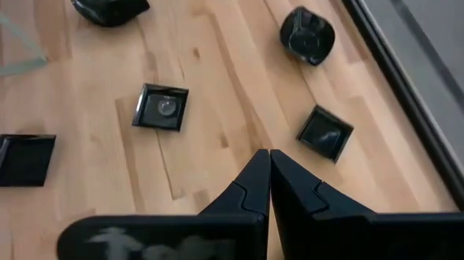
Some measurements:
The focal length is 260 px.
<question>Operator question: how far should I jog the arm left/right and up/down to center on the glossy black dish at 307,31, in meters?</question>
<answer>right: 0.077 m and up: 0.044 m</answer>
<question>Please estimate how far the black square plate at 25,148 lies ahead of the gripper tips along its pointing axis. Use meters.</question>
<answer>approximately 0.177 m</answer>
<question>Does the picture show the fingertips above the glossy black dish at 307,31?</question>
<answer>no</answer>
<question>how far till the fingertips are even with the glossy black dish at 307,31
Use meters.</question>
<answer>approximately 0.323 m</answer>
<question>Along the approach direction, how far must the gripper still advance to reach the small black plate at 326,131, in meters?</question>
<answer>approximately 0.233 m</answer>
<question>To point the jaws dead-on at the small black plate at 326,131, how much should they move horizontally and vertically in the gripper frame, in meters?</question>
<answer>right: 0.095 m and down: 0.086 m</answer>
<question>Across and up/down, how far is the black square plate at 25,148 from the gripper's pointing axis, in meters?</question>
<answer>left: 0.283 m and down: 0.086 m</answer>
